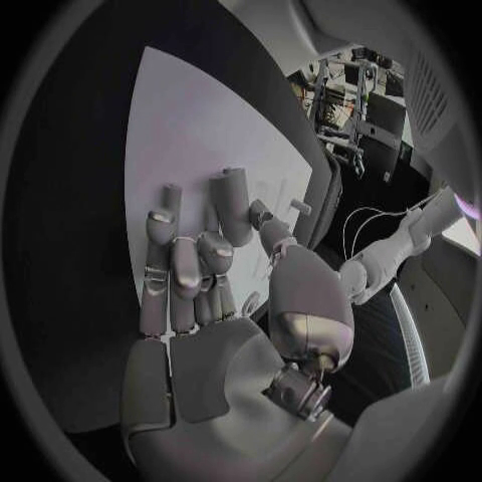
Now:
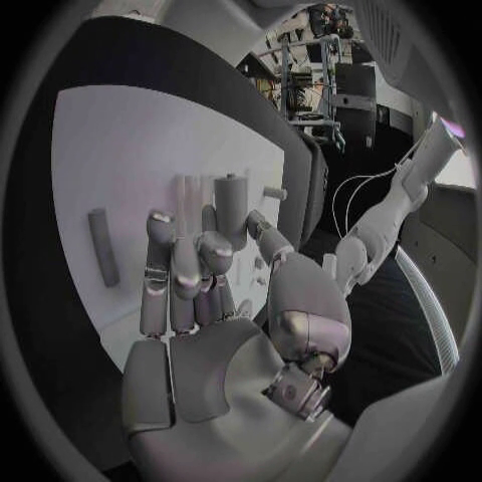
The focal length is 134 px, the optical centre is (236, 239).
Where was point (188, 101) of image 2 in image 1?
[256, 113]
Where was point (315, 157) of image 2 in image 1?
[334, 176]
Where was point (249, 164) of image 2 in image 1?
[285, 176]
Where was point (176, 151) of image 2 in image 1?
[240, 153]
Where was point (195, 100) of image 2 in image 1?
[260, 113]
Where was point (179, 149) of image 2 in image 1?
[242, 152]
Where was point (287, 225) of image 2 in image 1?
[298, 233]
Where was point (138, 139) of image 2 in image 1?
[214, 133]
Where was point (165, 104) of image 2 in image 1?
[239, 110]
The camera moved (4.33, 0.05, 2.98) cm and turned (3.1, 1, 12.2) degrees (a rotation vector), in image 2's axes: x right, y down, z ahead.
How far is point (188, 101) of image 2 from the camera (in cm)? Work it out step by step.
Same point in image 1: (256, 113)
Lens distortion: too large to triangulate
Depth: about 10.1 cm
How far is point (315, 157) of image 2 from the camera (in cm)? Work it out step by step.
Same point in image 1: (334, 176)
Lens distortion: too large to triangulate
Depth: about 74.8 cm
